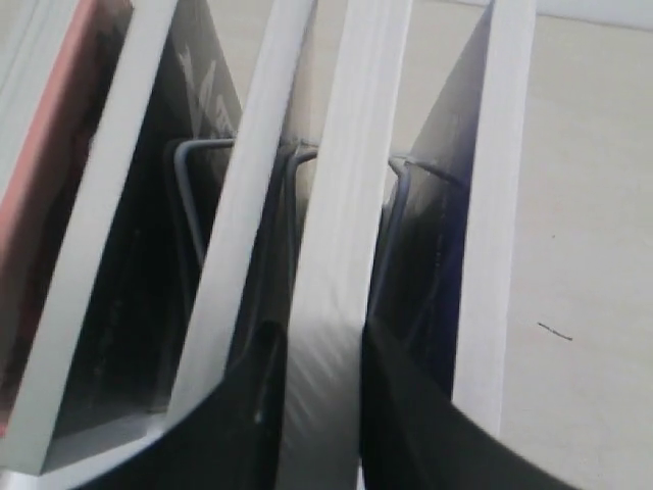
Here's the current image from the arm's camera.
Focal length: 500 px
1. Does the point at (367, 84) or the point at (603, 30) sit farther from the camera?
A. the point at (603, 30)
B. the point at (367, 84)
A. the point at (603, 30)
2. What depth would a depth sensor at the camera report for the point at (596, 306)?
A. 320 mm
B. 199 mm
A. 320 mm
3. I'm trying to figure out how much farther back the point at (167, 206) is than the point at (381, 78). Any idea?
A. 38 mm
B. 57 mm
A. 38 mm
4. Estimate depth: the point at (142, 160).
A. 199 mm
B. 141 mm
B. 141 mm
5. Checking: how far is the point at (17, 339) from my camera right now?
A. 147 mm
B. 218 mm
A. 147 mm
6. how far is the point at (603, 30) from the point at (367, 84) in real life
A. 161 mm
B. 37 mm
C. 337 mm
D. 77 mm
C. 337 mm
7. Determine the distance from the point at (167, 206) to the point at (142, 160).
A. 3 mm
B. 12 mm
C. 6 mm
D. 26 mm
D. 26 mm
